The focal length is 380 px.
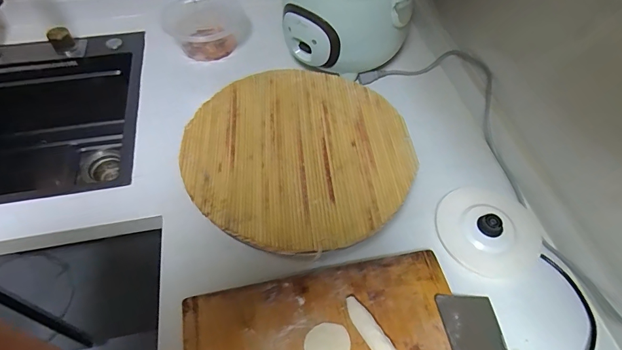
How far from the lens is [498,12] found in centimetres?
79.6

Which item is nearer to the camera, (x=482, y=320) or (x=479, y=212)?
(x=482, y=320)

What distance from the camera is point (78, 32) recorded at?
0.907 metres

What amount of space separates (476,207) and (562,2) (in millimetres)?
460

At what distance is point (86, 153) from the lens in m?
0.955

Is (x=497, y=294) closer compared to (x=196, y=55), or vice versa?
(x=497, y=294)

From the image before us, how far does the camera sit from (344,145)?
55.6cm

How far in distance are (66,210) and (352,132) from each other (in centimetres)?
46.9

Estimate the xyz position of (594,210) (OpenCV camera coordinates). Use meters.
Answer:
(0.436, 0.055, 0.583)

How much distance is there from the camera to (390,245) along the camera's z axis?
0.574 m

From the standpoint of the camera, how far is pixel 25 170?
0.920 metres

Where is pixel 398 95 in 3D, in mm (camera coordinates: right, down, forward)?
(175, -159, 759)

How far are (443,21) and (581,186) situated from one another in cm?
46.2

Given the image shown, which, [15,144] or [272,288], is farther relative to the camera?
[15,144]

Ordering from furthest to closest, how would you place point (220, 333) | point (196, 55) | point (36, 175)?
point (36, 175) → point (196, 55) → point (220, 333)

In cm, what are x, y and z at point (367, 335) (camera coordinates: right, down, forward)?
(7.0, 19.8, 46.7)

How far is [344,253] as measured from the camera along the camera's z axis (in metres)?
0.566

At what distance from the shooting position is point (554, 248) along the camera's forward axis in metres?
0.562

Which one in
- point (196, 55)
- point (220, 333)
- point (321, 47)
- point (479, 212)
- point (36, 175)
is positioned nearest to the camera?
point (220, 333)

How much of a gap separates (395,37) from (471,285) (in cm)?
45.2

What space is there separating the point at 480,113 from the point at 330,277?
0.436 m

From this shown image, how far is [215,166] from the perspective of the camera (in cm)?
53.3

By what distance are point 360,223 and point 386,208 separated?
0.042m
